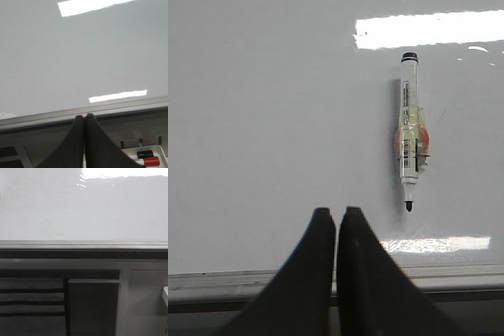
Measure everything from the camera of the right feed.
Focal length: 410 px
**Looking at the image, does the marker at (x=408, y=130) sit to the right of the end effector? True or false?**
True.

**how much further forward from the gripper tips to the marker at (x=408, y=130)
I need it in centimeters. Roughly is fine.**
The gripper's remaining advance to be level with the marker at (x=408, y=130) is 21 cm.

